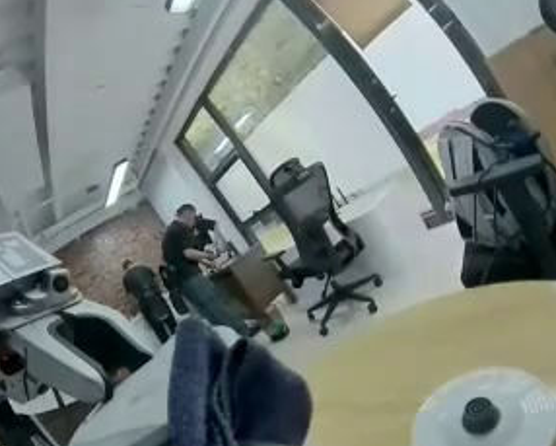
Point <201, 180> is more remote from the camera than point <308, 115> by 1.28 meters.
Comparing point <228, 384> with point <168, 443>, the nearer to the camera is point <168, 443>.
Looking through the camera, point <181, 166> is about 4.19 meters away.
The actual distance between point <308, 115> and point <228, 384> is close to 3.15 meters.
The distance between the lens and point <383, 232> is 2.24 meters.
The depth at point <397, 187> is 2.62 meters.
